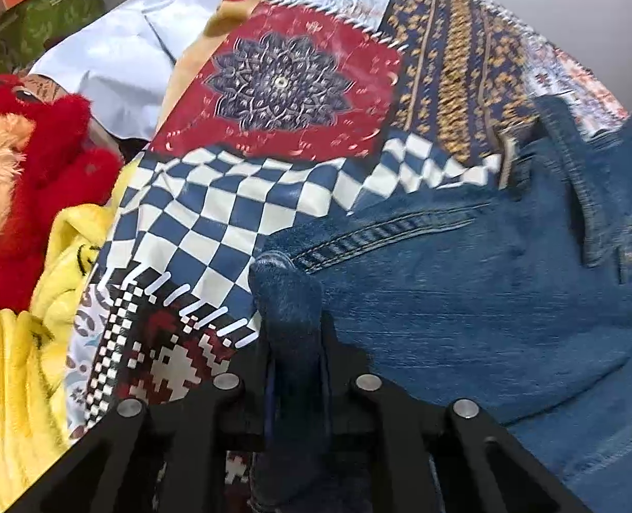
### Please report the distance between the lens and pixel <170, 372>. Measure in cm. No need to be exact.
12 cm from the camera.

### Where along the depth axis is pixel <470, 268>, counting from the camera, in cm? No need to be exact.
It's 13 cm away.

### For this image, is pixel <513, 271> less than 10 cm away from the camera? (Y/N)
N

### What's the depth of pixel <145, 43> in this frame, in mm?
It's about 357 mm away.

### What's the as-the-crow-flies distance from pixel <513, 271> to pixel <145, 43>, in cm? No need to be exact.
Best guess: 54 cm.

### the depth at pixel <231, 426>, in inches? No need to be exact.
The depth is 3 in.

